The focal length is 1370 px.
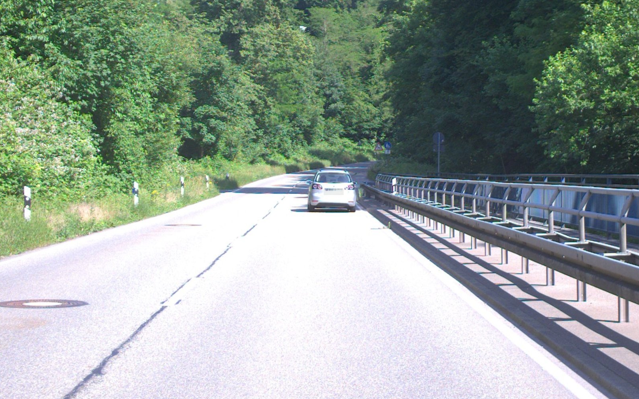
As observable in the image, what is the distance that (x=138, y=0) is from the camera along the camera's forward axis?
45.3 m

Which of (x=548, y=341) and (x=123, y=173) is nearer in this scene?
(x=548, y=341)

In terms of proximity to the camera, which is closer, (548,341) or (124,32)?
(548,341)

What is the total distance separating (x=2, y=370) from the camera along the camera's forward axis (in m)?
10.5

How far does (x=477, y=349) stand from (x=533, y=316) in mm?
2273

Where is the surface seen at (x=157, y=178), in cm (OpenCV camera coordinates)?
(-618, -80, 5228)

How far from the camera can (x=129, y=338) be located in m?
12.6

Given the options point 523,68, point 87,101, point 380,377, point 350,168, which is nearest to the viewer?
point 380,377

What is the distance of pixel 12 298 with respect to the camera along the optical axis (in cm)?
1622

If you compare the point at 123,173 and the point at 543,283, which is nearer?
the point at 543,283

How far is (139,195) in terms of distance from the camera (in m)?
48.1

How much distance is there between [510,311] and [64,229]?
1590cm

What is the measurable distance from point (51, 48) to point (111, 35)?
216cm

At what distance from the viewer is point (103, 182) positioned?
38.4 metres

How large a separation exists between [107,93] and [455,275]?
2672 cm

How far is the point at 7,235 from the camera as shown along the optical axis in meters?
24.0

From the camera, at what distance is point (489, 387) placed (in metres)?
9.67

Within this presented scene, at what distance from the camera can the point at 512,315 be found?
14.5 meters

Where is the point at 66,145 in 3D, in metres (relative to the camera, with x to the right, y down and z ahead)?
(-7.02, -1.49, 38.00)

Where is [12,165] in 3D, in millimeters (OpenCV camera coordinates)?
(-6826, -746, 30497)

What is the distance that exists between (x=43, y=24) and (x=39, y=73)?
4461 millimetres

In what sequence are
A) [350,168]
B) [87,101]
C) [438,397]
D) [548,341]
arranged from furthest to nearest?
[350,168], [87,101], [548,341], [438,397]

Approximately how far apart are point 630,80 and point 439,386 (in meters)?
28.1
